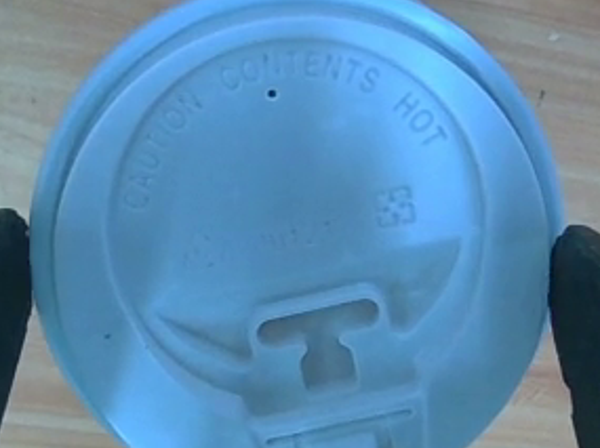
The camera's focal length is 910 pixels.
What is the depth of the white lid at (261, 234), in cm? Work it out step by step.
True size ≈ 8.1 cm
Endpoints: (35, 200), (545, 277)
Apparent size = sqrt((545 - 35)^2 + (277 - 200)^2) = 516 px
Distance from the camera = focal length * true size / apparent size = 910 * 8.1 / 516 = 14.3 cm
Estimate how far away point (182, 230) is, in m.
0.139
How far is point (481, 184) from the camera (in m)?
0.140
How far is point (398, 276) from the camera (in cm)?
14.2
